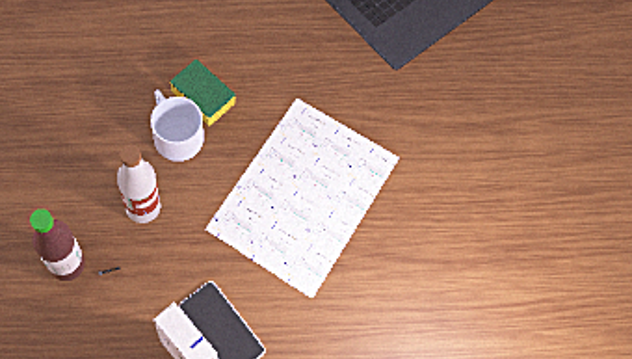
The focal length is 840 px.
Comparing the bottle at <56, 246> with point <419, 12>, the object at greater depth is point <419, 12>.
The range from the camera to point <84, 127> is five feet.
In camera coordinates, the box at <186, 345> has a depth of four feet.
In camera coordinates, point <229, 212> has a depth of five feet.
